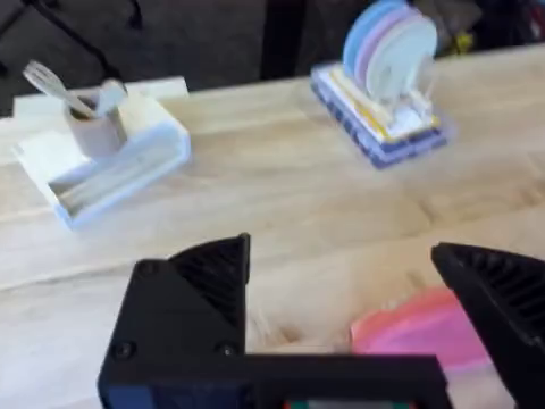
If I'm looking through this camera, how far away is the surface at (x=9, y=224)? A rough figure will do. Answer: 19 in.
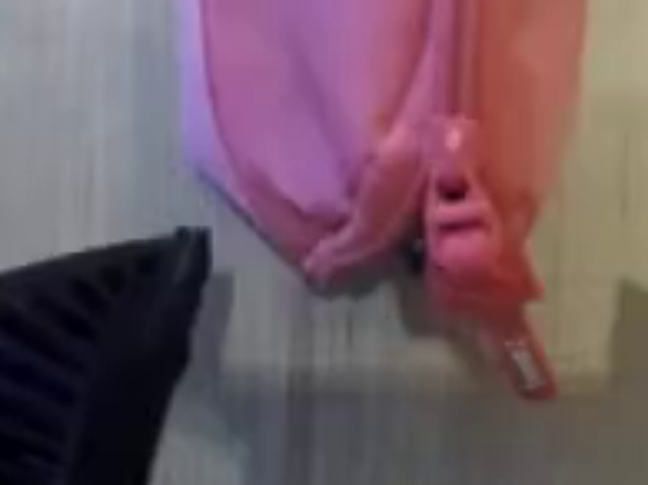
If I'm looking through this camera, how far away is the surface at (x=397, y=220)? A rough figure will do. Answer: 8 in.
